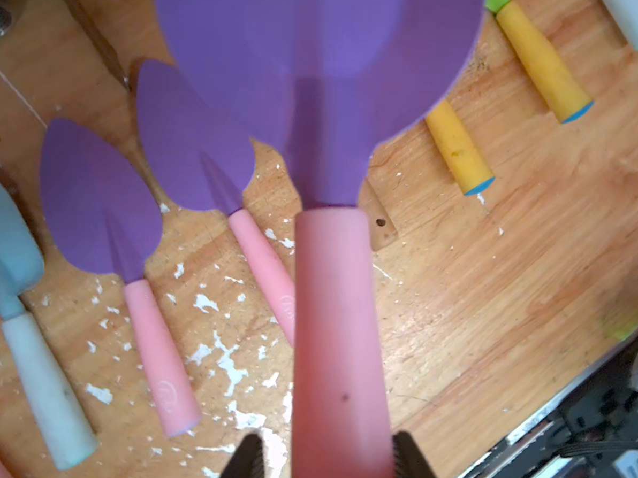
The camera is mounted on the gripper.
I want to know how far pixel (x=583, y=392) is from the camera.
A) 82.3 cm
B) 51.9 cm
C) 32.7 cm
C

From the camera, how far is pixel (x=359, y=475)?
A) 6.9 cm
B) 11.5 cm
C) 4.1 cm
A

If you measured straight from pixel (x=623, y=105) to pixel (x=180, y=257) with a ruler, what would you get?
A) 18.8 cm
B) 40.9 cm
B

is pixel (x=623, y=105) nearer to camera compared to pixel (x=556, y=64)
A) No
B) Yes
A

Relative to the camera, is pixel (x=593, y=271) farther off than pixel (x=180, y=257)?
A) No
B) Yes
B

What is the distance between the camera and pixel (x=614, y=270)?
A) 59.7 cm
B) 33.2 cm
B

